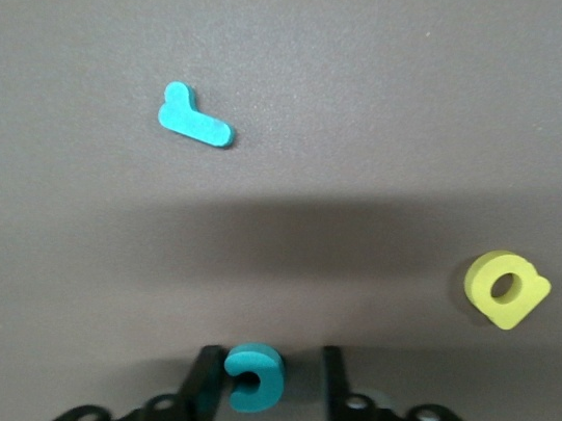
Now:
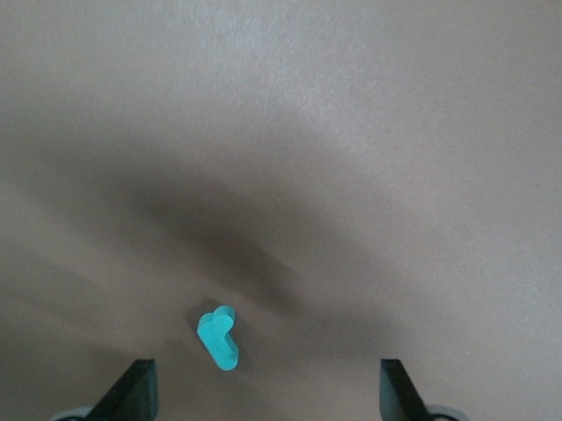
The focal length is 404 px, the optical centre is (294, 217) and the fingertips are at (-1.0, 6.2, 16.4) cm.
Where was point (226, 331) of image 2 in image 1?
[186, 99]
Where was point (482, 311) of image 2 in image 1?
out of view
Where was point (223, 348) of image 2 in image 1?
[201, 121]
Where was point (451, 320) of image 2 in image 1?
out of view
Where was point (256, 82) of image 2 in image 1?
out of view
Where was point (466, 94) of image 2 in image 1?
out of view
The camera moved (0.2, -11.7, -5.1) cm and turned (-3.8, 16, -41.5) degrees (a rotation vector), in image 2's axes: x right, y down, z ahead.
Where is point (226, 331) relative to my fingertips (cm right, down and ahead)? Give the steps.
Same point in image 1: (186, 99)
Lens distortion: small
With the camera's turn undone = (186, 99) rotated by (3.8, -16, 41.5) degrees = (192, -29)
Parallax in y = -29 - 331 = -360 px
Pixels from centre = -29 - 217 = -246 px
Depth = (focal length * move down - pixels from centre * move ahead) / parallax = (404 * (-11.7) - (-246) * (-5.1)) / (-360) = (-4726.8 - 1254.6) / (-360) = -5981.4 / (-360) = 16.6 cm
Right of the camera = (x - centre x) * depth / focal length = (226 - 294) * 16.6 / 404 = -2.8 cm
Down from the camera = (y - centre y) * depth / focal length = (331 - 217) * 16.6 / 404 = 4.7 cm
Offset = (right, down, depth) - fingertips = (-2.8, 4.7, 16.6) - (-1.0, 6.2, 16.4) = (-1.8, -1.5, 0.2) cm
Between the fingers? maybe
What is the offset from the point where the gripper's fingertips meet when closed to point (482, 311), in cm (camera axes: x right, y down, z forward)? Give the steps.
Same point in image 1: out of view, so can't triangulate
Depth: about 19.0 cm
Right of the camera = (x - centre x) * depth / focal length = (482 - 294) * 19.0 / 404 = 8.8 cm
Down from the camera = (y - centre y) * depth / focal length = (311 - 217) * 19.0 / 404 = 4.4 cm
Offset = (right, down, depth) - fingertips = (8.8, 4.4, 19.0) - (-1.0, 6.2, 16.4) = (9.8, -1.8, 2.6) cm
Between the fingers? no
